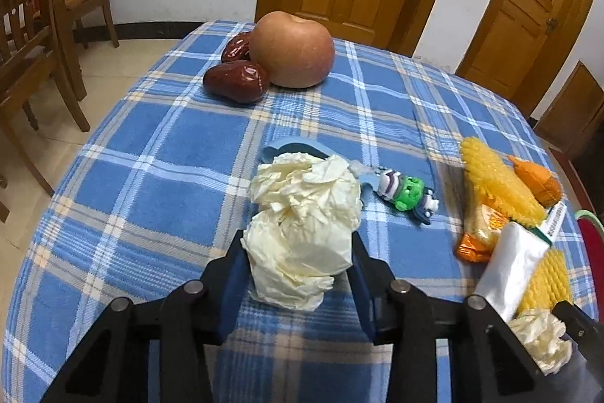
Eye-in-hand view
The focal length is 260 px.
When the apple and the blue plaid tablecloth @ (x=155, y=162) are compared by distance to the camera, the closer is the blue plaid tablecloth.
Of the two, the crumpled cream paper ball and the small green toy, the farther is the small green toy.
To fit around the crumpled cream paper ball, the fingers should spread 4.0 cm.
